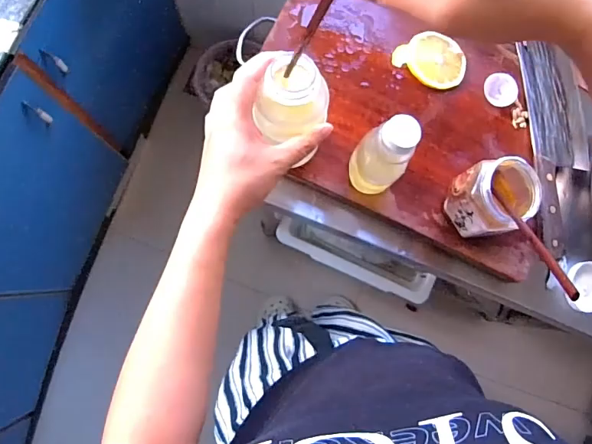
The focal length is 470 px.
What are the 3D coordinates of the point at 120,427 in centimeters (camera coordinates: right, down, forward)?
(-13.0, 15.5, 31.4)

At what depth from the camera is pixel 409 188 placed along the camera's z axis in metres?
0.527

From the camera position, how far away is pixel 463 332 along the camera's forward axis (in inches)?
51.99

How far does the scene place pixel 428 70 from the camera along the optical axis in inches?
20.78

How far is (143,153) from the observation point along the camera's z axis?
1283 millimetres

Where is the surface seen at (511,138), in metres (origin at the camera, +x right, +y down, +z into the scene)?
(0.268, -0.103, 0.536)

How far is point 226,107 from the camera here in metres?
0.371

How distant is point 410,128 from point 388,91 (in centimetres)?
16.9

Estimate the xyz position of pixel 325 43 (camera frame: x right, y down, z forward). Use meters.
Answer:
(0.039, -0.216, 0.542)

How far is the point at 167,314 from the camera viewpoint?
0.345 meters

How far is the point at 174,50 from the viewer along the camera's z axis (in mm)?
1226

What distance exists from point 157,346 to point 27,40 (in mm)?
575

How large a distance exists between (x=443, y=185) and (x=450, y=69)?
0.145m

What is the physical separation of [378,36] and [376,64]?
43 millimetres

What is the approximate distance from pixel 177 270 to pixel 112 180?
35.29 inches

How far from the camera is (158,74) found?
118.5cm

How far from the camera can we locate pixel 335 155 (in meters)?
0.521
